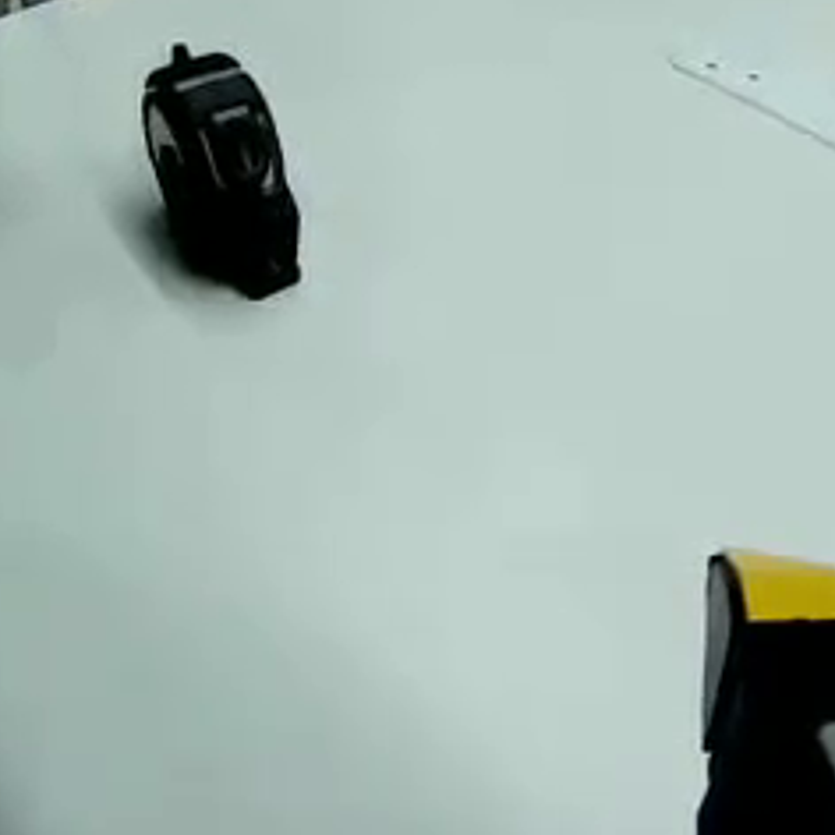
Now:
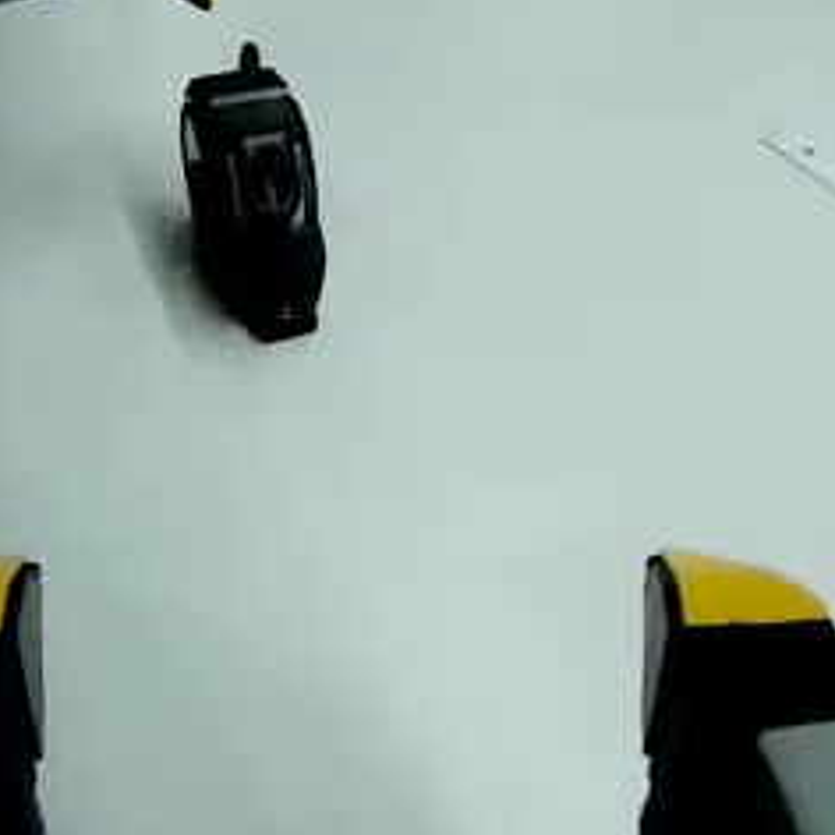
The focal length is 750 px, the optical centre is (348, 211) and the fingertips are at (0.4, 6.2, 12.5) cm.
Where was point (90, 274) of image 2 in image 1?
[71, 260]
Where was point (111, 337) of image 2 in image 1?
[110, 314]
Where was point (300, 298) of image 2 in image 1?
[283, 251]
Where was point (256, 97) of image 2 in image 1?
[214, 78]
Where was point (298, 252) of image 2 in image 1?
[274, 209]
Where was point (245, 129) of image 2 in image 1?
[210, 107]
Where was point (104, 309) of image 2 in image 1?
[91, 291]
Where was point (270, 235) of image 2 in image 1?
[248, 198]
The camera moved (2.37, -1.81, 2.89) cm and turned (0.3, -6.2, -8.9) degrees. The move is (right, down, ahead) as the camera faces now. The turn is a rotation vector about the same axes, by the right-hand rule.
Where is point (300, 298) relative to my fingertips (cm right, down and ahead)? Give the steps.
In image 1: (283, 251)
Lens distortion: small
Without the rotation = (283, 251) rotated by (-0.3, 6.2, 8.9) degrees = (358, 251)
Parallax in x = 358 − 300 = 58 px
Pixels from centre = 358 − 348 = 10 px
Depth = (focal length × move right − pixels from centre × move ahead) / parallax = (750 × 2.37 − 10 × 2.89) / 58 = (1777.5 − 28.9) / 58 = 1748.6 / 58 = 30.1 cm
Right of the camera = (x − centre x) × depth / focal length = (300 − 348) × 30.1 / 750 = -1.9 cm
Down from the camera = (y − centre y) × depth / focal length = (298 − 211) × 30.1 / 750 = 3.5 cm
From the fingertips = (right, down, depth) − fingertips = (-1.9, 3.5, 30.1) − (0.4, 6.2, 12.5) = (-2.3, -2.7, 17.6) cm
Would the fingertips close on that exact spot? no
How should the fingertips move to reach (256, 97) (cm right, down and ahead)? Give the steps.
In image 1: (214, 78)
Lens distortion: small
Without the rotation = (214, 78) rotated by (-0.3, 6.2, 8.9) degrees = (318, 71)
Parallax in x = 318 − 256 = 62 px
Pixels from centre = 318 − 348 = -30 px
Depth = (focal length × move right − pixels from centre × move ahead) / parallax = (750 × 2.37 − (-30) × 2.89) / 62 = (1777.5 − (-86.7)) / 62 = 1864.2 / 62 = 30.1 cm
Right of the camera = (x − centre x) × depth / focal length = (256 − 348) × 30.1 / 750 = -3.7 cm
Down from the camera = (y − centre y) × depth / focal length = (97 − 211) × 30.1 / 750 = -4.6 cm
From the fingertips = (right, down, depth) − fingertips = (-3.7, -4.6, 30.1) − (0.4, 6.2, 12.5) = (-4.1, -10.8, 17.6) cm
Would the fingertips close on that exact spot? no
